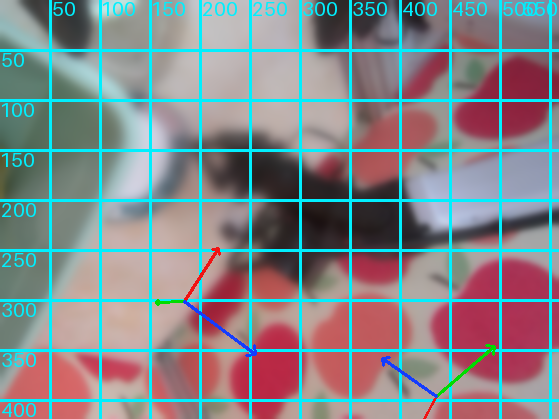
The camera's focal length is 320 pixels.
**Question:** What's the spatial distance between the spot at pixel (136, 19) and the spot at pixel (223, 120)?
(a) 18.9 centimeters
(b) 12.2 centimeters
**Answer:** (a) 18.9 centimeters

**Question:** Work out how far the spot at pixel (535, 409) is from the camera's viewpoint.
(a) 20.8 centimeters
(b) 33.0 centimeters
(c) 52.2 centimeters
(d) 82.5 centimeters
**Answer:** (c) 52.2 centimeters

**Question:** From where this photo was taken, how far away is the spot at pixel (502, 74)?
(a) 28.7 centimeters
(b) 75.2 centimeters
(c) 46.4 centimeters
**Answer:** (b) 75.2 centimeters

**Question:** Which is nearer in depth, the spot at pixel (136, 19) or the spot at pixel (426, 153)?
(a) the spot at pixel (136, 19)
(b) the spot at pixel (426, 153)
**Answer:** (a) the spot at pixel (136, 19)

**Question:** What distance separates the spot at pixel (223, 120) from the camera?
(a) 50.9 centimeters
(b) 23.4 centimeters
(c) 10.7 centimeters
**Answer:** (a) 50.9 centimeters

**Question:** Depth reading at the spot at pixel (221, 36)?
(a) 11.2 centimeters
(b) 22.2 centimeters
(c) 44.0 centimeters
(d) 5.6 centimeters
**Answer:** (c) 44.0 centimeters

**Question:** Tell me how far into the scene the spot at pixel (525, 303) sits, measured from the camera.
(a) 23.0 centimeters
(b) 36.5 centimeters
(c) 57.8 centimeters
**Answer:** (c) 57.8 centimeters

